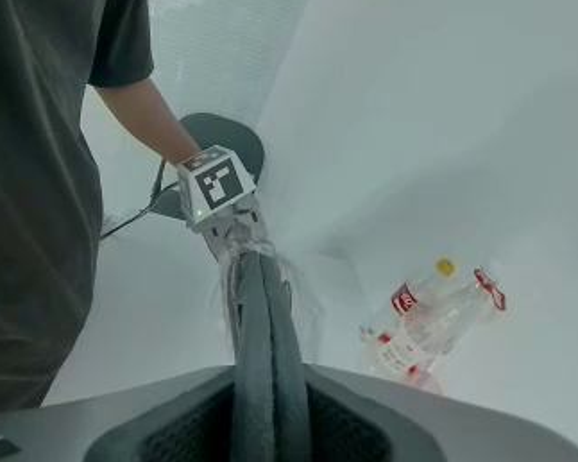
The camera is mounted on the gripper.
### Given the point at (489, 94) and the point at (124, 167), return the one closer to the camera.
point at (489, 94)

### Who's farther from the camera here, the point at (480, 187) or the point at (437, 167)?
point at (437, 167)

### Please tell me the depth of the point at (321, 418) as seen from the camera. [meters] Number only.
0.079

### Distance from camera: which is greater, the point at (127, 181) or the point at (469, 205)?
point at (127, 181)

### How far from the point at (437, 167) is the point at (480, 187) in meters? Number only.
0.110

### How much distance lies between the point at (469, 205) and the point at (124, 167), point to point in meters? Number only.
1.366

